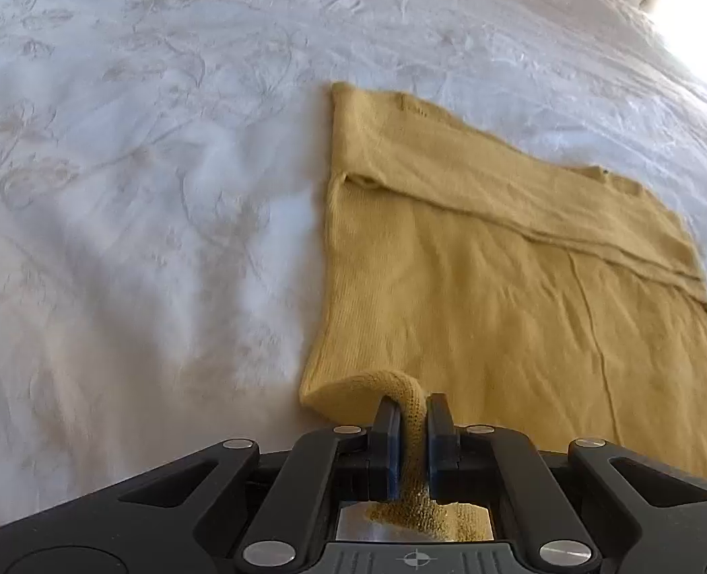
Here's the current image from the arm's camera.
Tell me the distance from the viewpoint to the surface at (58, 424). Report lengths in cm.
About 19.2 cm.

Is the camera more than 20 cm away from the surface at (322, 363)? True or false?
True.

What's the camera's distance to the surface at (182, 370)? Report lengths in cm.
About 22.9 cm.

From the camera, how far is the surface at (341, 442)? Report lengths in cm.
About 9.8 cm.

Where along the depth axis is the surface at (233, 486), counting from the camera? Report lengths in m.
About 0.080 m.

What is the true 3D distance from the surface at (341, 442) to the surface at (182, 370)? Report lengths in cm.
About 15.4 cm.

